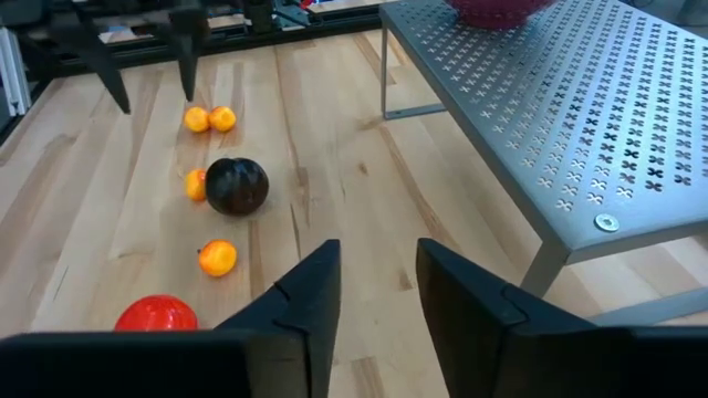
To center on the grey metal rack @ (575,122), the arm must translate right.
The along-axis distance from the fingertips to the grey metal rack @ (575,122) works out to 0.12 meters.
